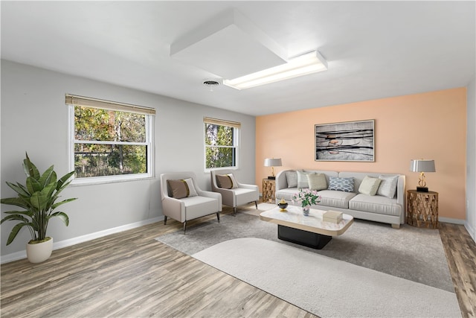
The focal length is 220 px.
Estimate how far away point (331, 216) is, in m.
3.027
